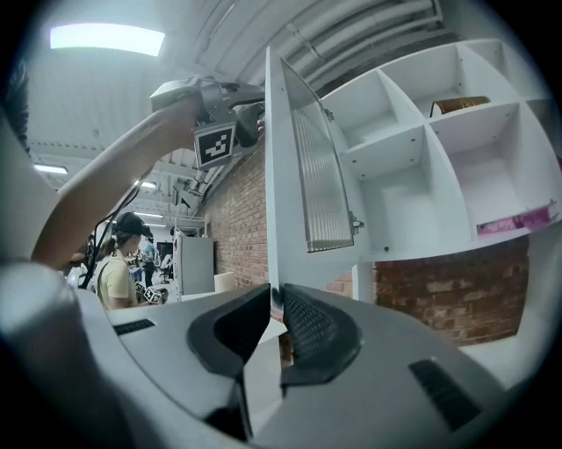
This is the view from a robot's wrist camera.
> What distance separates pixel 256,217 from the camera?
[a] 1.25 m
[b] 2.16 m
[c] 3.73 m
[d] 0.73 m
[a] 1.25 m
> Pixel 212,192 — depth?
[a] 2.61 m
[b] 1.64 m
[a] 2.61 m
> depth from camera for pixel 235,271
[a] 0.18 m
[b] 0.73 m
[c] 1.49 m
[d] 0.36 m
[c] 1.49 m
> How far away from the viewer does pixel 393,218 sit?
[a] 0.09 m
[b] 0.04 m
[c] 0.42 m
[d] 0.20 m
[c] 0.42 m
> Camera-to-pixel 372,294 range?
[a] 0.43 m
[b] 0.20 m
[a] 0.43 m
> Hey, which is nearer the camera, pixel 253,236 or pixel 221,110?
[a] pixel 253,236
[b] pixel 221,110
[b] pixel 221,110
